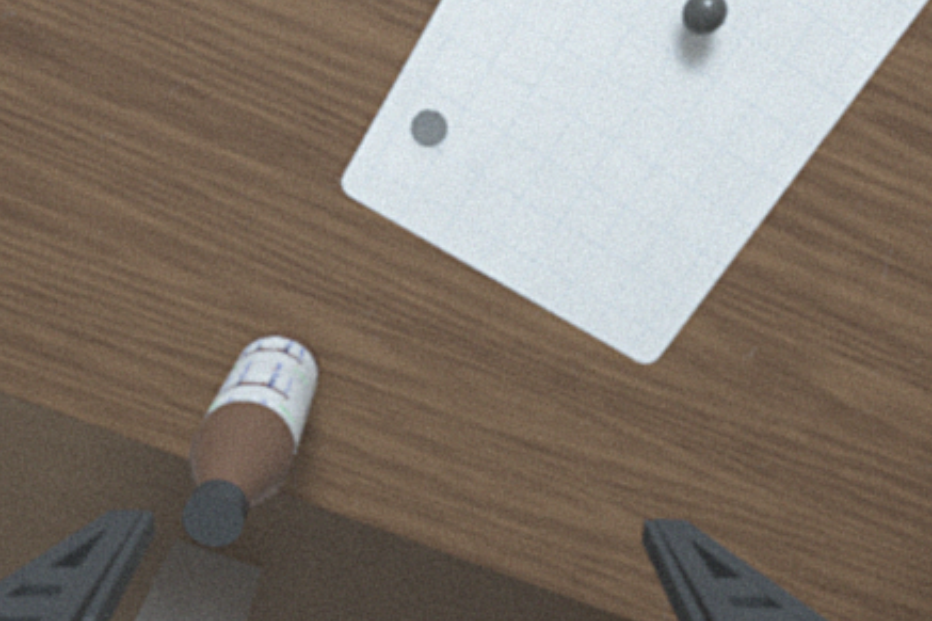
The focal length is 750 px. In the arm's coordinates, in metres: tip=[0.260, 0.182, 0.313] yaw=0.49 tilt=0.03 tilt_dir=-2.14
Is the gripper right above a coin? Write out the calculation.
Coin: at (429, 126)
Spot straight below the gripper: (421, 146)
Gap right in the picture ≈ 0.005 m
Gap up in the picture ≈ 0.013 m
Picture right, in the arm's axes = (cos(yaw), sin(yaw)) = (cos(0.49), sin(0.49)) = (0.882, 0.471)
Picture up, in the arm's axes = (-sin(yaw), cos(yaw)) = (-0.471, 0.882)
Move = gap right * picture right + gap up * picture up = 0.005 * (0.882, 0.471) + 0.013 * (-0.471, 0.882) = (-0.002, 0.014) m
Target = tip + move = (0.260, 0.182) + (-0.002, 0.014) = (0.258, 0.196) m
Length of the move = sqrt((-0.002)^2 + 0.014^2) = 0.014 m
Lined up (within 0.02 m)? 0.014 < 0.02, so yes
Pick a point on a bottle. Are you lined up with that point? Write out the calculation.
Bottle: at (250, 434)
Spot straight below the gripper: (421, 146)
Gap right in the picture ≈ -0.087 m
Gap up in the picture ≈ -0.137 m
Picture right, in the arm's axes = (cos(yaw), sin(yaw)) = (cos(0.49), sin(0.49)) = (0.882, 0.471)
Picture up, in the arm's axes = (-sin(yaw), cos(yaw)) = (-0.471, 0.882)
Move = gap right * picture right + gap up * picture up = -0.087 * (0.882, 0.471) + (-0.137) * (-0.471, 0.882) = (-0.012, -0.162) m
Target = tip + move = (0.260, 0.182) + (-0.012, -0.162) = (0.248, 0.020) m
Length of the move = sqrt((-0.012)^2 + (-0.162)^2) = 0.162 m
Lined up (within 0.02 m)? 0.162 >= 0.02, so no
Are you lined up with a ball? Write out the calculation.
Ball: at (704, 11)
Spot straight below the gripper: (421, 146)
Gap right in the picture ≈ 0.164 m
Gap up in the picture ≈ 0.086 m
Picture right, in the arm's axes = (cos(yaw), sin(yaw)) = (cos(0.49), sin(0.49)) = (0.882, 0.471)
Picture up, in the arm's axes = (-sin(yaw), cos(yaw)) = (-0.471, 0.882)
Move = gap right * picture right + gap up * picture up = 0.164 * (0.882, 0.471) + 0.086 * (-0.471, 0.882) = (0.104, 0.153) m
Target = tip + move = (0.260, 0.182) + (0.104, 0.153) = (0.364, 0.335) m
Length of the move = sqrt(0.104^2 + 0.153^2) = 0.185 m
Lined up (within 0.02 m)? 0.185 >= 0.02, so no
